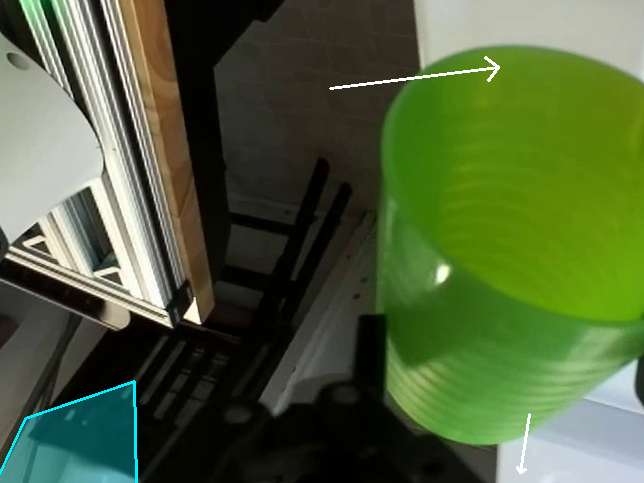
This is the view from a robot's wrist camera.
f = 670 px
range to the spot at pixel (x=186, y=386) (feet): 5.0
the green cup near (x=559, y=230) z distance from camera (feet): 0.6
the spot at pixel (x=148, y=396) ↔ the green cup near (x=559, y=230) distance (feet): 4.8
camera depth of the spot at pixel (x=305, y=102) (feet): 5.5
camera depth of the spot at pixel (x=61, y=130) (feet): 1.5
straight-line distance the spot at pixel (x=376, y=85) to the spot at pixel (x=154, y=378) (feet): 2.7
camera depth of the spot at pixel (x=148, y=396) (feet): 5.0
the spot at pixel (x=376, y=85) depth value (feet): 5.0
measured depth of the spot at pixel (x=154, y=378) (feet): 5.1
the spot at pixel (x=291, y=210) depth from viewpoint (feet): 6.2
